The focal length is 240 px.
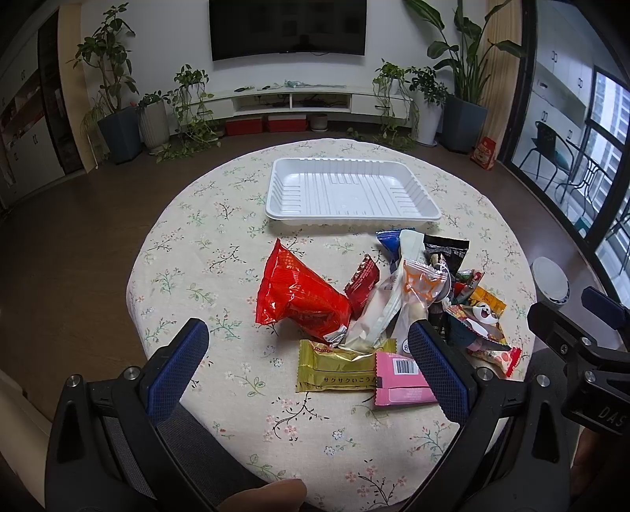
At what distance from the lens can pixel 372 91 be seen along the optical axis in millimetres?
1696

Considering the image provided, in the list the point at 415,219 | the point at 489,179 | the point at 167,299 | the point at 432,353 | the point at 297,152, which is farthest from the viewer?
the point at 489,179

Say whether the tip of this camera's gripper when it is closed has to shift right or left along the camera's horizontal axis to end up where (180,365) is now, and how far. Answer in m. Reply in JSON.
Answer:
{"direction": "left", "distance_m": 0.047}

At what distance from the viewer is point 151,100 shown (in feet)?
4.96

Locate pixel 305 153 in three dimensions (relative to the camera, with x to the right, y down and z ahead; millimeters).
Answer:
(-1, -267, 604)

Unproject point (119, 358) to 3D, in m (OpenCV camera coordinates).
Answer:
(-0.755, 0.422, 0.697)

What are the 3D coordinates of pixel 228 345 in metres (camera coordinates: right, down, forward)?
(-0.090, 0.106, 0.255)

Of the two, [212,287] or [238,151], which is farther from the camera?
[238,151]

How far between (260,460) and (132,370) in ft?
0.64

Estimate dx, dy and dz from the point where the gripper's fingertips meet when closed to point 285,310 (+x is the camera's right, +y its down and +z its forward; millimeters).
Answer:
(-17, 11, 65)

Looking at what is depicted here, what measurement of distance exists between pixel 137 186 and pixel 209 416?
1.91 m

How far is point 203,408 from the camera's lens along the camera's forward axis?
203 millimetres

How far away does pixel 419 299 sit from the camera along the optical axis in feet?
0.70

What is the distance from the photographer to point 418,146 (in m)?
1.84

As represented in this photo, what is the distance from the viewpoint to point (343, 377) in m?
0.22

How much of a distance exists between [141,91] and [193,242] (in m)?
2.40

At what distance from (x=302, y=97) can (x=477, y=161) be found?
5.658ft

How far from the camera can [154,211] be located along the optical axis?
4.168ft

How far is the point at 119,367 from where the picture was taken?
673 mm

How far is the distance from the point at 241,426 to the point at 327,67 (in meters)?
2.41

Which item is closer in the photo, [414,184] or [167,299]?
[167,299]

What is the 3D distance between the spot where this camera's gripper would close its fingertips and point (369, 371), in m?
0.14

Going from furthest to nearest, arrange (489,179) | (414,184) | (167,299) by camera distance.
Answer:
(489,179) → (414,184) → (167,299)

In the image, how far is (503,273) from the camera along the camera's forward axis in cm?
32.3

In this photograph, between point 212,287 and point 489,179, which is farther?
point 489,179

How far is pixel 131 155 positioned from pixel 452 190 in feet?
8.53

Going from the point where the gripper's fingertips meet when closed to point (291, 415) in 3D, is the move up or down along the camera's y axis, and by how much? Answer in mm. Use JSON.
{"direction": "down", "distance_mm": 127}
